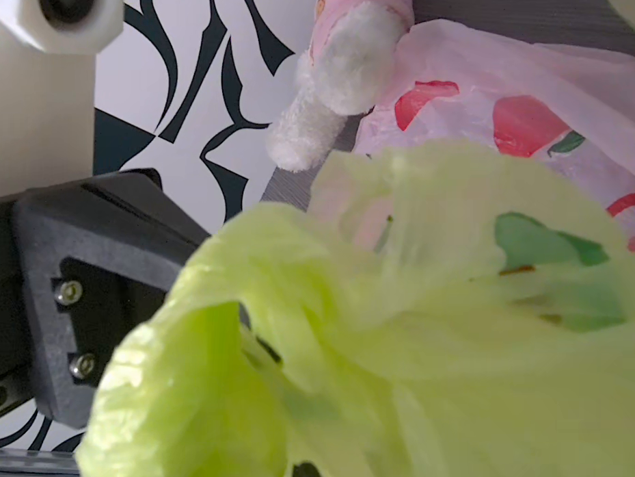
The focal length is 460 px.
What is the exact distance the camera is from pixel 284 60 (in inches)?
25.89

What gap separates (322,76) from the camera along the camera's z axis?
389 mm

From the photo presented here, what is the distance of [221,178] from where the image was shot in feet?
2.25

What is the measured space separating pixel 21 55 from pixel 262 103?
0.57 m

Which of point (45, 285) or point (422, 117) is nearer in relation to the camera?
point (45, 285)

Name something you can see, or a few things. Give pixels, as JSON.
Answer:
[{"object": "bag", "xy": [539, 411]}]

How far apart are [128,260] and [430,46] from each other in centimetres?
34.6

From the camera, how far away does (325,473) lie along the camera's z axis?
0.324 ft

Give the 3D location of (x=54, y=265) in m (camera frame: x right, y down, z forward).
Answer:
(-0.071, 0.007, 0.114)

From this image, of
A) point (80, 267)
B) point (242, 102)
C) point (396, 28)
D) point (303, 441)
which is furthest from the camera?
point (242, 102)

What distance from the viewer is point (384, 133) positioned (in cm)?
41.8

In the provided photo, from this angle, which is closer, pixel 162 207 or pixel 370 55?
pixel 162 207

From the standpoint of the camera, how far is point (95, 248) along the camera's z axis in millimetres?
112

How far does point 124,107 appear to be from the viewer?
0.57 metres

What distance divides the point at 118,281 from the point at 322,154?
36.9 centimetres

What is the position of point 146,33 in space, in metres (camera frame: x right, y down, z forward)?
(-0.218, -0.241, 0.548)

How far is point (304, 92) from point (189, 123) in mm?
230

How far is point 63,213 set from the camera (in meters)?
0.11
